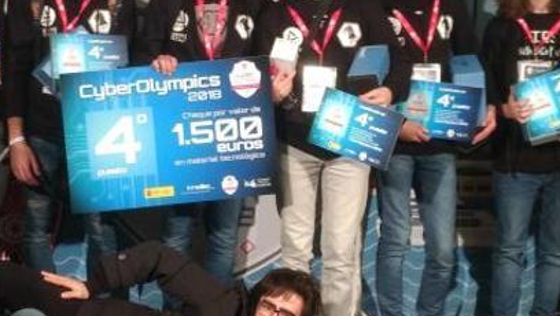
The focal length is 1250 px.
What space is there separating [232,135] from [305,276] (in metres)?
0.87

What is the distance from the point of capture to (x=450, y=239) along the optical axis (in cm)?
488

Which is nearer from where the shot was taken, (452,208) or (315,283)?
(315,283)

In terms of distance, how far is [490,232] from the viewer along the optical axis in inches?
220

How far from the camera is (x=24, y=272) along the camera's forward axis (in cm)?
390

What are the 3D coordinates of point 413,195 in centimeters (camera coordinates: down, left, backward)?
(16, -58, -546)

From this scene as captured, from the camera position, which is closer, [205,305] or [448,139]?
[205,305]

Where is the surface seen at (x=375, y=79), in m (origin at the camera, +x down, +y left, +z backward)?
(-0.29, -0.35, -4.63)

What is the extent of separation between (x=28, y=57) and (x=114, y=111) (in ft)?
1.30

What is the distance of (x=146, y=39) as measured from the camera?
4.59 meters

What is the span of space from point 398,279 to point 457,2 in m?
1.09

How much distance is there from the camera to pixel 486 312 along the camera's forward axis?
558 centimetres

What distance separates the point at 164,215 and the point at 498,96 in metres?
1.37

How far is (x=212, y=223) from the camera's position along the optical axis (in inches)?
188

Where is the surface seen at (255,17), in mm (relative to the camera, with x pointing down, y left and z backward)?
(-521, 90, -4631)

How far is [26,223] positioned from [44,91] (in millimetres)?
541

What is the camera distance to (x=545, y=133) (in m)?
4.68

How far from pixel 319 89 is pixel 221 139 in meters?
0.40

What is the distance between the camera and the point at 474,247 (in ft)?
18.3

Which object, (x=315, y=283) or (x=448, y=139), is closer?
(x=315, y=283)

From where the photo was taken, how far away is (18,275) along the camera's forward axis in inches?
153
